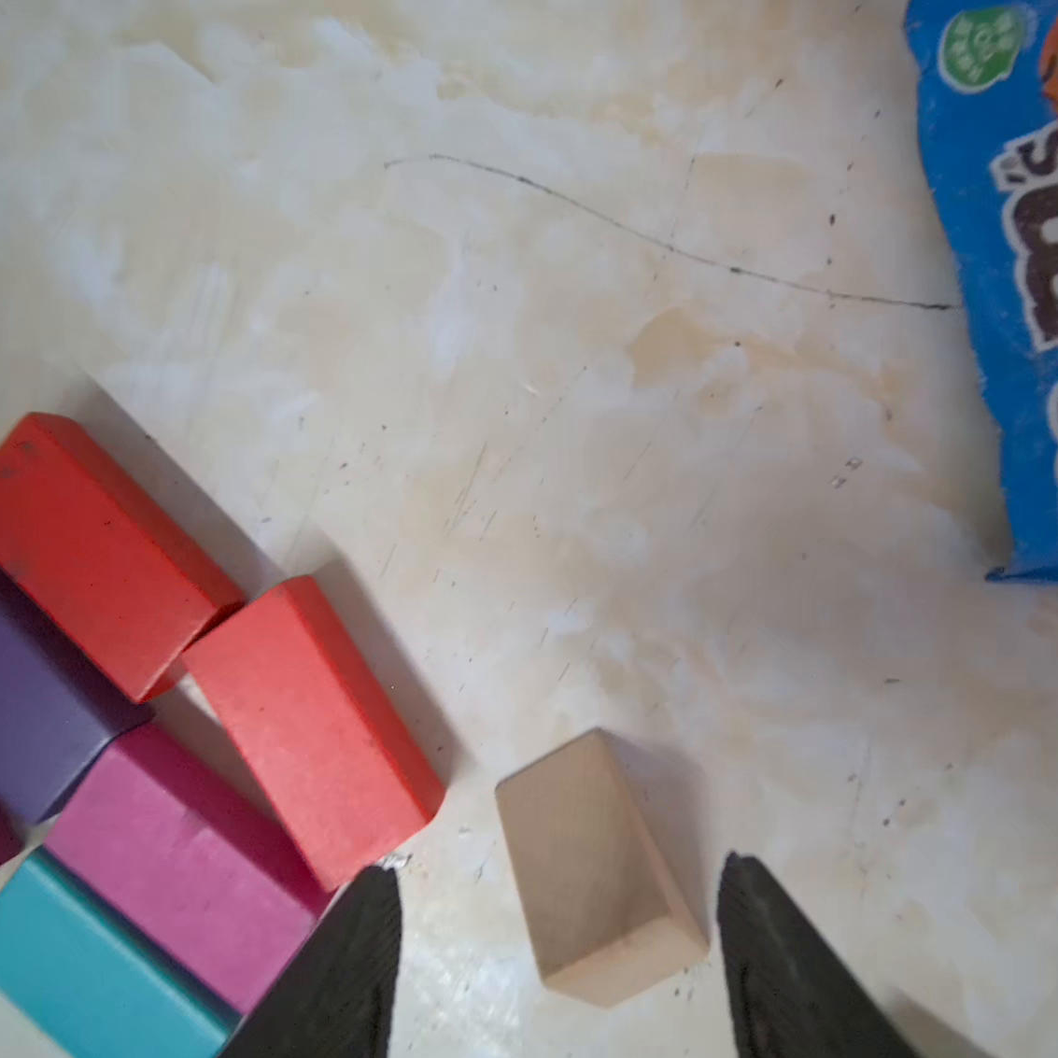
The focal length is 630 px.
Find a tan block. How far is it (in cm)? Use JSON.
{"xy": [598, 874], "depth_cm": 13.3}
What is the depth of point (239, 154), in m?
0.152
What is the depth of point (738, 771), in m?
0.152
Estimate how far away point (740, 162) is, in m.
0.149
